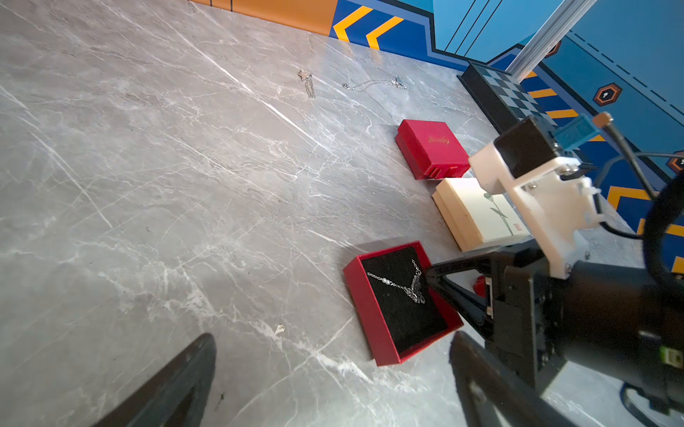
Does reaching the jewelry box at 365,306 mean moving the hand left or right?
Right
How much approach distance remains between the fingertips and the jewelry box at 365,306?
Around 0.087 m
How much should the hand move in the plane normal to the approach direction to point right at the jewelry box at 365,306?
0.027 m to the right, 0.077 m down
